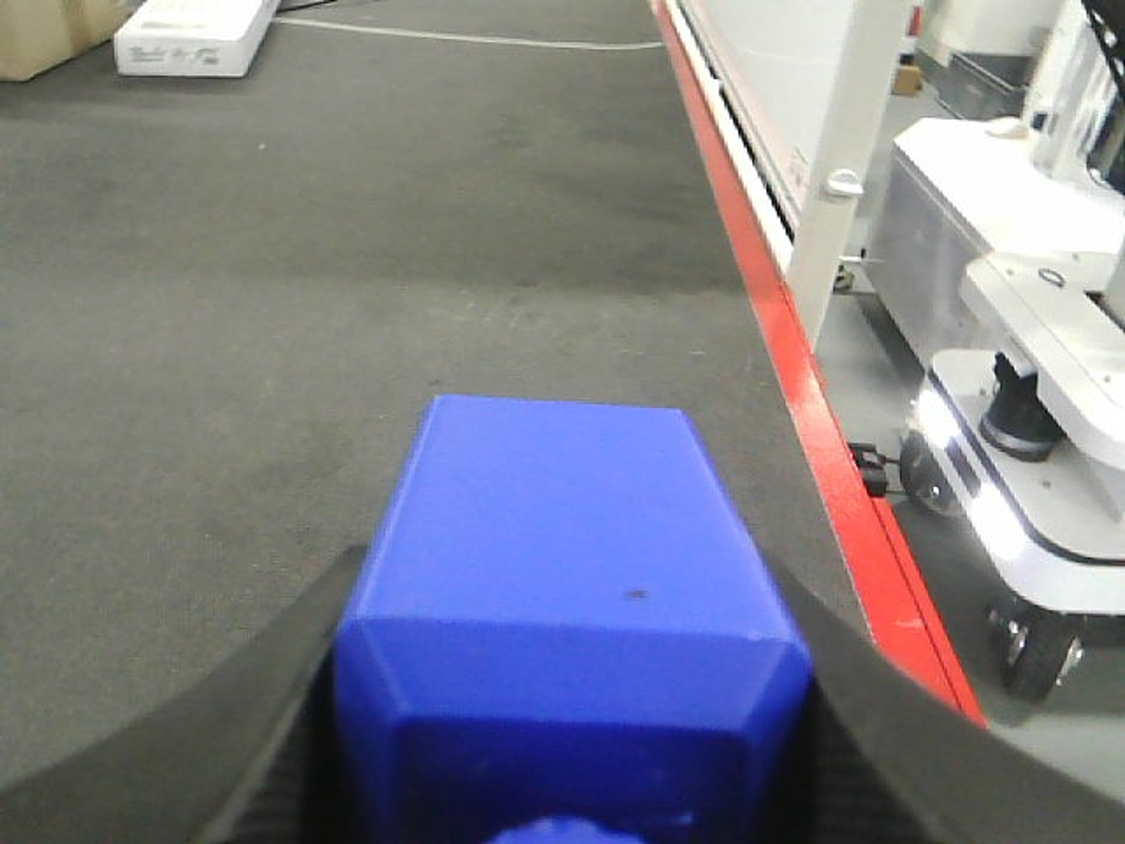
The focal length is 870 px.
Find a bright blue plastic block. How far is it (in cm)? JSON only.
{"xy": [565, 545], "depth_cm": 9.9}
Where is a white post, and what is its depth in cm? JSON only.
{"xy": [846, 159], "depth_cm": 63.2}
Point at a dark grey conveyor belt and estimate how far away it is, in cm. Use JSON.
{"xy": [352, 264], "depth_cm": 68.9}
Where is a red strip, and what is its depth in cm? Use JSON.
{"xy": [790, 370], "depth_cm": 59.9}
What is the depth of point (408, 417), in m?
0.535
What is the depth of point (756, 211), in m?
0.848
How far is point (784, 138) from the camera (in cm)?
81.2
